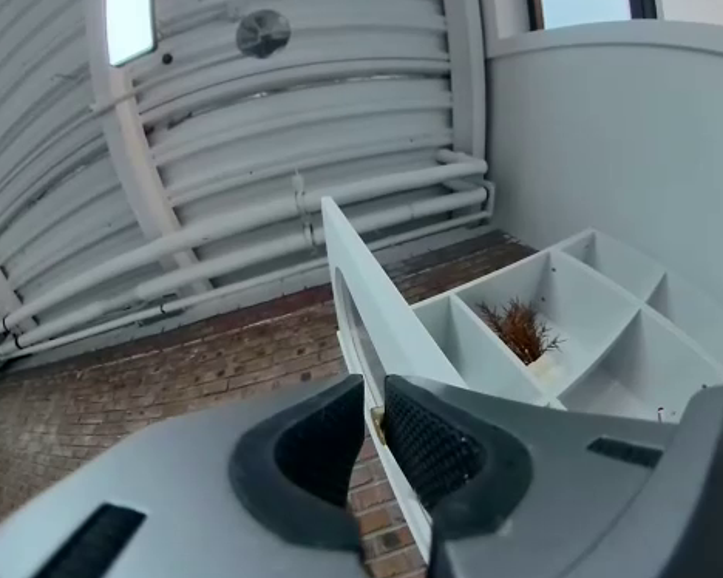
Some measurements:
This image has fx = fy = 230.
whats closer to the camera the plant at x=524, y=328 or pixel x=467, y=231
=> The plant at x=524, y=328.
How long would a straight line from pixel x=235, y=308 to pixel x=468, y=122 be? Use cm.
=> 169.4 cm.
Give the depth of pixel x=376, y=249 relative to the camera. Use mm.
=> 1172 mm.
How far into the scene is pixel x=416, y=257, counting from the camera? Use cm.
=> 128.1 cm.
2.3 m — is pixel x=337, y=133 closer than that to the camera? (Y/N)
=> Y.
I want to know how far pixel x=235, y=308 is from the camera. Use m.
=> 1.160 m.
